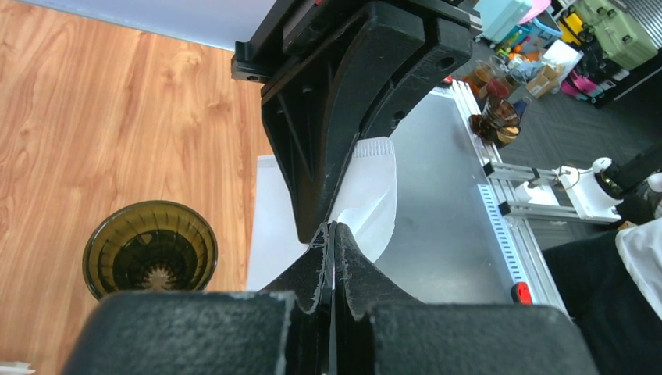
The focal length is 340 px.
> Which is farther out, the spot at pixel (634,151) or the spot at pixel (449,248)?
The spot at pixel (634,151)
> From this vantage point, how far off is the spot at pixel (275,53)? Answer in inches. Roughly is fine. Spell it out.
Six inches
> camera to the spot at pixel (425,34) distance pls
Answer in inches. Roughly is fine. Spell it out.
Five inches
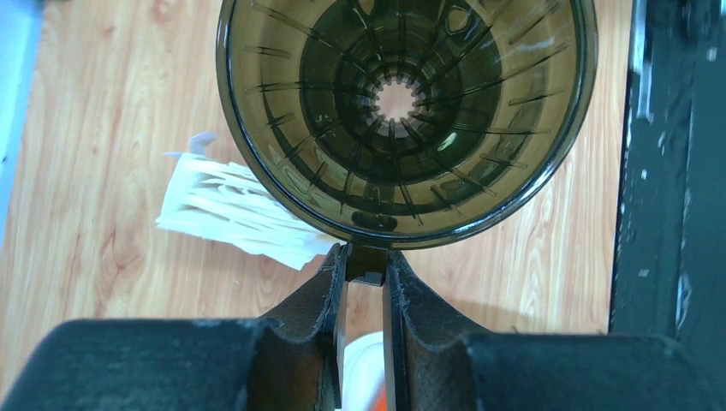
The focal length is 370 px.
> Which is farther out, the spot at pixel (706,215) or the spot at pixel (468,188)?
The spot at pixel (706,215)
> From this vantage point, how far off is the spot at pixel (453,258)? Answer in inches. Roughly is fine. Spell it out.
Sixteen inches
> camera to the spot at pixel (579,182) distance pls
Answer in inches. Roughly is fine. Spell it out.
Sixteen inches
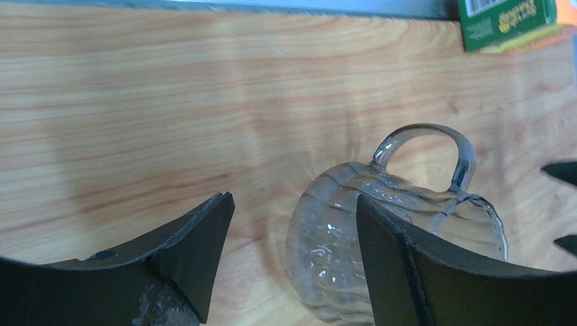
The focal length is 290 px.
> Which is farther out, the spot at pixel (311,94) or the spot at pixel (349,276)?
The spot at pixel (311,94)
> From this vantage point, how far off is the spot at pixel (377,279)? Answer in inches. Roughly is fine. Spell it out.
Four inches
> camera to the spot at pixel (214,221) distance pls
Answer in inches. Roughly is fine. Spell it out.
Five inches
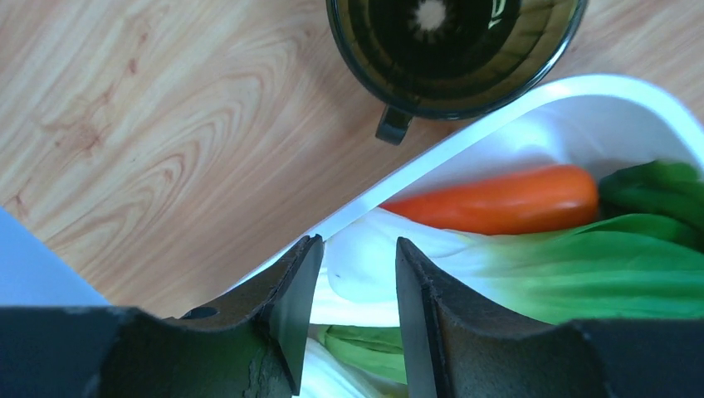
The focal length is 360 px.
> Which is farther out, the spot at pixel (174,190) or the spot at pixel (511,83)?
The spot at pixel (174,190)
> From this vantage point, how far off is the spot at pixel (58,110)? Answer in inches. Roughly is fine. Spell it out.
Ten inches
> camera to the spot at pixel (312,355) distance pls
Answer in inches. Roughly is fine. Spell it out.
Eleven inches
